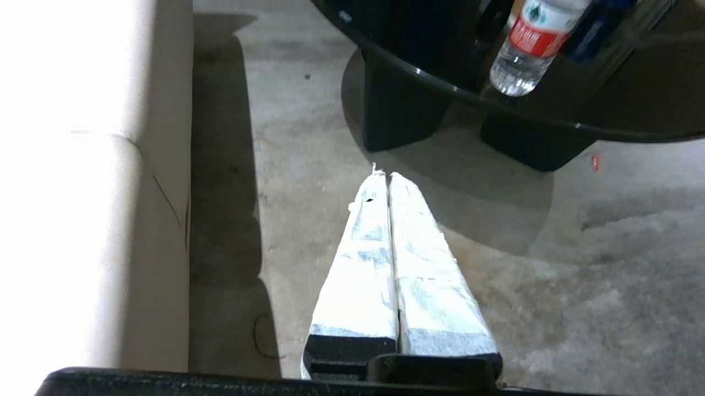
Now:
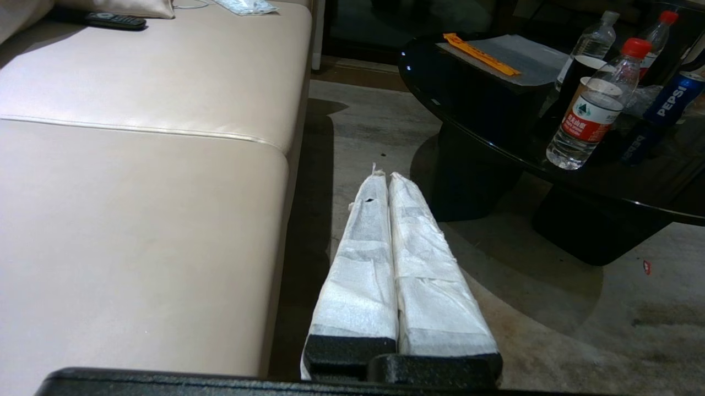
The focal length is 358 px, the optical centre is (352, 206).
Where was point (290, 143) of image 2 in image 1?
[141, 121]
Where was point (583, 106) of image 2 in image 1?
[535, 9]
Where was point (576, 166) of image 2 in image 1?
[527, 89]
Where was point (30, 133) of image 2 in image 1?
out of view
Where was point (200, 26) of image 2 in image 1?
out of view
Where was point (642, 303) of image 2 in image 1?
[591, 204]
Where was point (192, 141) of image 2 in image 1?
out of view
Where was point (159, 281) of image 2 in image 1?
out of view
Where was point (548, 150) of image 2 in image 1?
[493, 71]
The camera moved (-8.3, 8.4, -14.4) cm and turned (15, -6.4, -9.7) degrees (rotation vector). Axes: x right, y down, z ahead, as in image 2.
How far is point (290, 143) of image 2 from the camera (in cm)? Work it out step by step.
Same point in image 1: (141, 121)
Lens distortion: small
Without the rotation = (141, 121) rotated by (-15, 6.4, 9.7) degrees = (206, 190)
Shift in x = 206 - 290 = -84 px
Pixels from centre = 206 - 352 = -146 px
Depth = (focal length * move right - pixels from centre * move ahead) / shift = (358 * (-8.3) - (-146) * (-14.4)) / (-84) = (-2971.4 - 2102.4) / (-84) = -5073.8 / (-84) = 60.4 cm
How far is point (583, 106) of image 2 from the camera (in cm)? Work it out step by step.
Same point in image 1: (535, 9)
Lens distortion: small
Without the rotation = (535, 9) rotated by (-15, 6.4, 9.7) degrees = (591, 143)
Shift in y = 143 - 106 = 37 px
Pixels from centre = 143 - 206 = -63 px
Depth = (focal length * move down - pixels from centre * move ahead) / shift = (358 * 8.4 - (-63) * (-14.4)) / 37 = (3007.2 - 907.2) / 37 = 2100 / 37 = 56.8 cm
